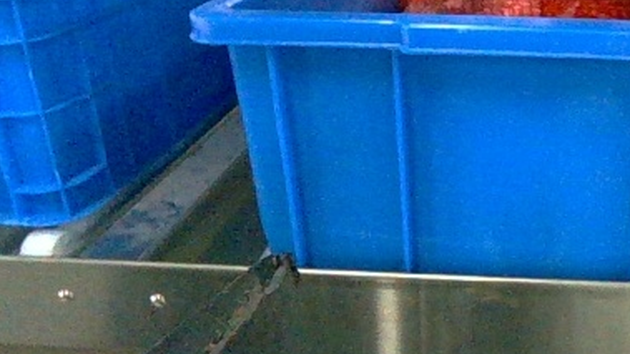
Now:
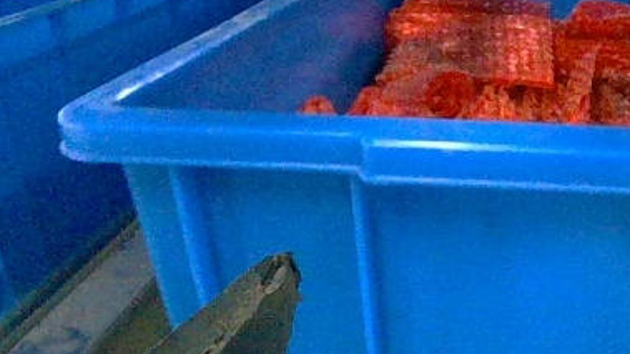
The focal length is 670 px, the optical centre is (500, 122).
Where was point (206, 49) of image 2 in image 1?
out of view
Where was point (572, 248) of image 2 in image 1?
[545, 107]
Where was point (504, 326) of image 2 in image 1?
[498, 169]
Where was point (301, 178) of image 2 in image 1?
[357, 57]
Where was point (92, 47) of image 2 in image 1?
out of view
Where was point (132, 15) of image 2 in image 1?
out of view
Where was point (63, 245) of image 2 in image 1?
[146, 152]
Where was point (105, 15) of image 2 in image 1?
out of view
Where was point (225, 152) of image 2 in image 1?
[306, 37]
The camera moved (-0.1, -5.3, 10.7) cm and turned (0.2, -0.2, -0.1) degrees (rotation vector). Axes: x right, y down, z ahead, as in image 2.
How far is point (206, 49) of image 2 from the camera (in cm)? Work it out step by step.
Match in image 1: out of view, so can't triangulate
Depth ≈ 31.5 cm
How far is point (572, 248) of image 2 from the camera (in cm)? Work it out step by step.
Match in image 1: (545, 107)
Lens distortion: small
Without the rotation = (545, 107) rotated by (-0.2, 0.2, 0.1) degrees = (547, 109)
Parallax in y = 109 − 248 = -139 px
Pixels from centre = 109 − 122 = -13 px
Depth = (focal length × move down − pixels from centre × move ahead) / parallax = (670 × (-5.3) − (-13) × 10.7) / (-139) = (-3551 − (-139.1)) / (-139) = -3411.9 / (-139) = 24.5 cm
